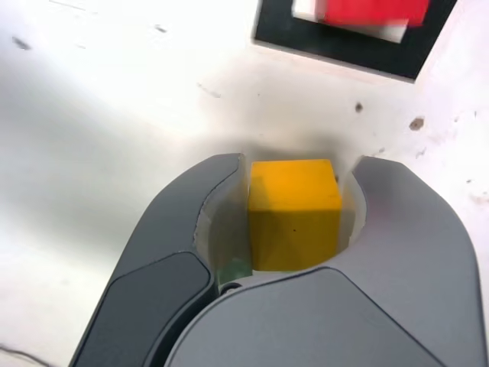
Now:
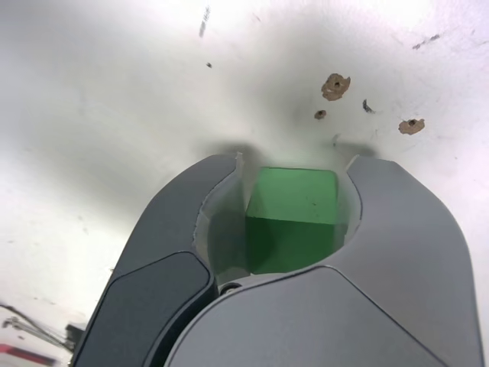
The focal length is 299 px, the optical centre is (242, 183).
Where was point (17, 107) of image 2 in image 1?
[113, 225]
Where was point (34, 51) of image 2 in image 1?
[129, 191]
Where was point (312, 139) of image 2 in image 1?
hidden
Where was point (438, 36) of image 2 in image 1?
[382, 150]
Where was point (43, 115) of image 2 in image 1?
[132, 226]
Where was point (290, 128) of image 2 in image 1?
hidden
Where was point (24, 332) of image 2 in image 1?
out of view
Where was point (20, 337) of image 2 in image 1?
out of view
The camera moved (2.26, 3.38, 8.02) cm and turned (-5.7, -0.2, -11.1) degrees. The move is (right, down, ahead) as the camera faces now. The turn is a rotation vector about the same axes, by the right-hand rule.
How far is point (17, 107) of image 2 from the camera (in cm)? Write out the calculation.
In image 1: (113, 225)
Lens distortion: small
With the camera's turn undone = (113, 225) rotated by (5.7, 0.2, 11.1) degrees = (112, 170)
Disparity in x = 112 - 17 = 95 px
Pixels from centre = 112 - 242 = -130 px
Depth = (focal length * move right - pixels from centre * move ahead) / disparity = (299 * 2.26 - (-130) * 8.02) / 95 = (675.74 - (-1042.6)) / 95 = 1718.34 / 95 = 18.1 cm
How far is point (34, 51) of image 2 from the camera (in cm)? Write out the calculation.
In image 1: (129, 191)
Lens distortion: small
With the camera's turn undone = (129, 191) rotated by (5.7, 0.2, 11.1) degrees = (133, 139)
Disparity in x = 133 - 34 = 99 px
Pixels from centre = 133 - 242 = -109 px
Depth = (focal length * move right - pixels from centre * move ahead) / disparity = (299 * 2.26 - (-109) * 8.02) / 99 = (675.74 - (-874.18)) / 99 = 1549.92 / 99 = 15.7 cm
